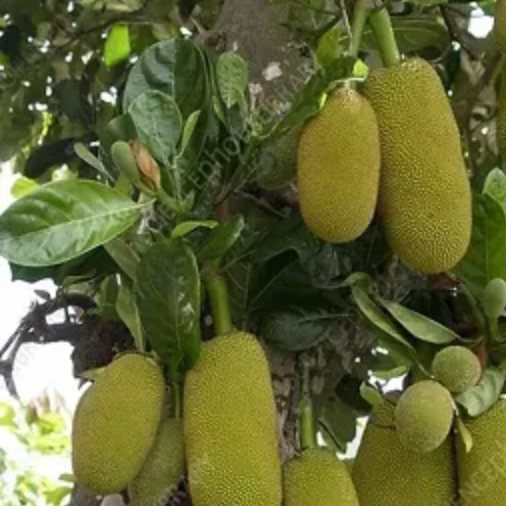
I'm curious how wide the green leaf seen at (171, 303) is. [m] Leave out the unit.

0.07

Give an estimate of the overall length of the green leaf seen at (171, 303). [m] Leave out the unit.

0.14

